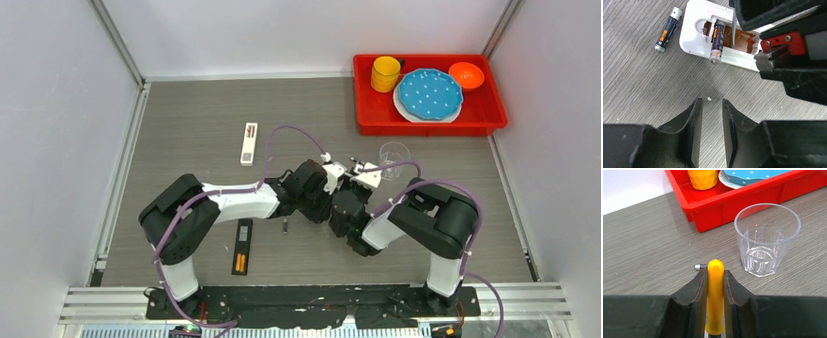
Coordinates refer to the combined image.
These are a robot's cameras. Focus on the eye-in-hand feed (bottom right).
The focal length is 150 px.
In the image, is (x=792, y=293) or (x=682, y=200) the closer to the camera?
(x=792, y=293)

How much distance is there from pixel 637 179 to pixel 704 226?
30.0 centimetres

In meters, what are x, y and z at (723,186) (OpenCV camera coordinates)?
(0.024, -0.193, 0.415)

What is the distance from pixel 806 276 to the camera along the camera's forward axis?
22.5cm

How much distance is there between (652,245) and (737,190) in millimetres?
212

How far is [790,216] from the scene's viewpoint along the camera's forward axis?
0.196 m

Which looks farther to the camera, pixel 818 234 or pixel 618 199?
pixel 618 199

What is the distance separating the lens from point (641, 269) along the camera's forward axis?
285 millimetres

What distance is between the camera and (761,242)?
0.855 feet

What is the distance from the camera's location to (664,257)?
0.975 ft

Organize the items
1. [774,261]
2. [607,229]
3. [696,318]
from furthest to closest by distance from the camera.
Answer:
[607,229], [774,261], [696,318]

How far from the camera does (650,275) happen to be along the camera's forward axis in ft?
0.893

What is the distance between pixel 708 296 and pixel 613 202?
0.486 metres

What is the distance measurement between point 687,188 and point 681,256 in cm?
27.6

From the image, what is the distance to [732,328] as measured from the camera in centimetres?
5.8

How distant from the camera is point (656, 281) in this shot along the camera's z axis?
263mm

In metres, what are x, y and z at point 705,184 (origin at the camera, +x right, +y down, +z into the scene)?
(-0.027, -0.200, 0.417)
